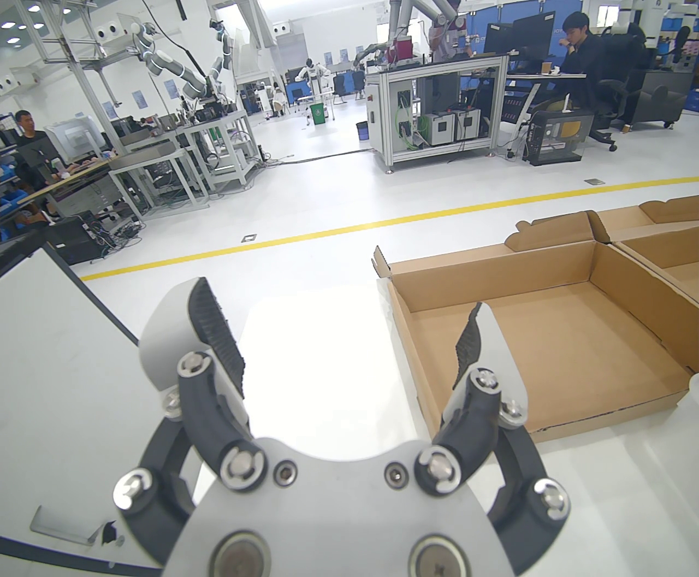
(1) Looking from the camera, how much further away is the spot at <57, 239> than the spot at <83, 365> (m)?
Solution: 1.92 m.
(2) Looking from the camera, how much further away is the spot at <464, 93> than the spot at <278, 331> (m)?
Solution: 2.70 m.
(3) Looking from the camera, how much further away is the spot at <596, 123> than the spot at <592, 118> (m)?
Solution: 0.42 m.
